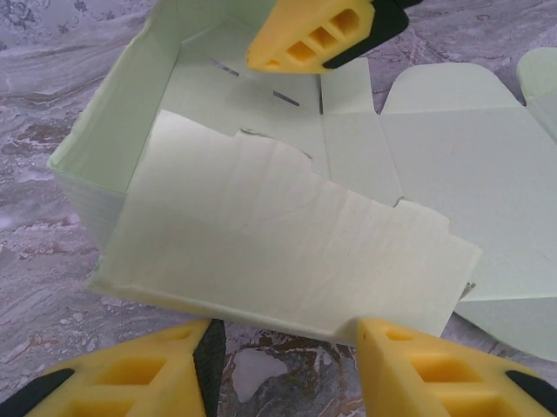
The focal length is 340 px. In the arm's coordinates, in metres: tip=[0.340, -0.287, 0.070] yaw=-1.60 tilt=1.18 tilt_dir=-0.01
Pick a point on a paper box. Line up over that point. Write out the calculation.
Paper box: pixel (235, 203)
Spot straight below the gripper: (287, 337)
Error right in the picture ≈ -0.009 m
Error up in the picture ≈ 0.016 m
Picture right, in the arm's axes = (cos(yaw), sin(yaw)) = (cos(-1.60), sin(-1.60)) = (-0.029, -1.000)
Picture up, in the arm's axes = (-sin(yaw), cos(yaw)) = (1.000, -0.029)
Move = error right × picture right + error up × picture up = -0.009 × (-0.029, -1.000) + 0.016 × (1.000, -0.029) = (0.016, 0.009) m
New position = tip + move = (0.340, -0.287) + (0.016, 0.009) = (0.356, -0.278) m
Distance to move = √(0.016² + 0.009²) = 0.018 m
Already lined up (within 0.02 m)? 0.018 < 0.02, so yes
